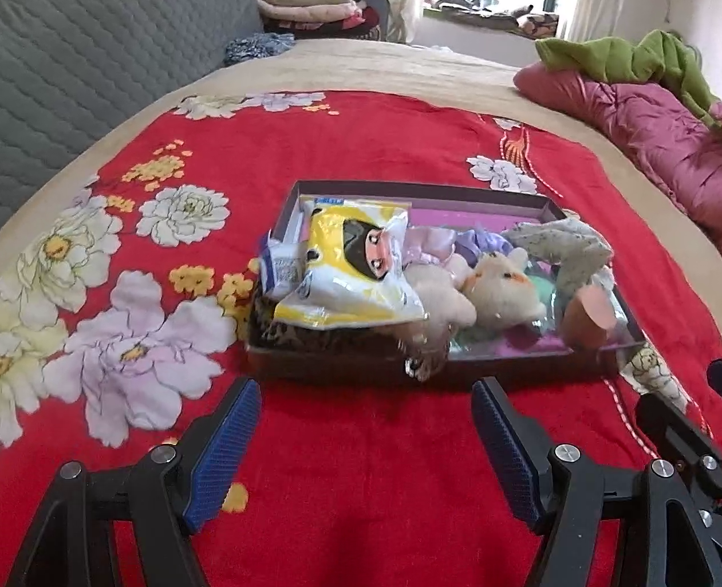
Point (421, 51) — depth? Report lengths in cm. about 132cm
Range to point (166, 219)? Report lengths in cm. about 33cm
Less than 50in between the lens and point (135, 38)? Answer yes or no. yes
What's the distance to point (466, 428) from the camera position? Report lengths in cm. about 21cm
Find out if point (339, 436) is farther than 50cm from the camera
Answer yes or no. no
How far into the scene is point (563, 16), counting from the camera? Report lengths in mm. about 1873mm
